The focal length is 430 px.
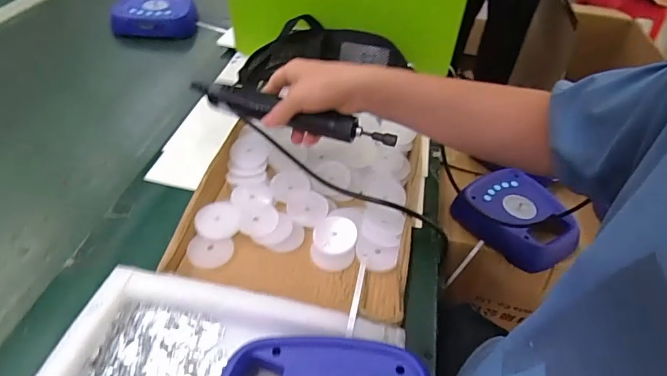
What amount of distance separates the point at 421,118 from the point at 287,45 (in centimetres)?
30.5

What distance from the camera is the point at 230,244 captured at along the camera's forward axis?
491 millimetres

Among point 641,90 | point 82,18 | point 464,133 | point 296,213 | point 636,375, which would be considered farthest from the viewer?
point 82,18

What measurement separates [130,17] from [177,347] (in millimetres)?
713

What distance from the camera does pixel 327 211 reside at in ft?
1.733

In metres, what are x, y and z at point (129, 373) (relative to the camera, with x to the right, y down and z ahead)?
(-0.176, 0.159, 0.366)

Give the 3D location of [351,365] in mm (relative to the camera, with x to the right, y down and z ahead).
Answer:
(14, 141, 338)

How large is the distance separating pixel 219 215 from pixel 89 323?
0.173m

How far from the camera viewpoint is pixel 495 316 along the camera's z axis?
74.1cm

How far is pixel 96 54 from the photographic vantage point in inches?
32.31

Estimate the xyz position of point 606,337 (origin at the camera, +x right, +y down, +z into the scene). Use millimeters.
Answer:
(154, 84, 241)

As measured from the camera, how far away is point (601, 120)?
368 mm

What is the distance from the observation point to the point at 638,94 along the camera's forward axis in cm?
33.3

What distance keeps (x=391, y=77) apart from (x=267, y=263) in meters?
0.250

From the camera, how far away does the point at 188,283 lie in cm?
41.1

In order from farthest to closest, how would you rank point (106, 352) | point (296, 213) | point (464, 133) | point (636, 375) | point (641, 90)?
point (296, 213)
point (464, 133)
point (106, 352)
point (641, 90)
point (636, 375)

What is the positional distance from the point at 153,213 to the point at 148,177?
2.12 inches

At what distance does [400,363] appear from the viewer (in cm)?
33.6

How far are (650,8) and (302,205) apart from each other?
6.402 ft

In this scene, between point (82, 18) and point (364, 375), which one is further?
point (82, 18)

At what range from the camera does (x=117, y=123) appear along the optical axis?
2.707 feet

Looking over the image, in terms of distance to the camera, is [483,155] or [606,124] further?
[483,155]

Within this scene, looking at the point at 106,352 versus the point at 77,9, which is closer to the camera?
the point at 106,352
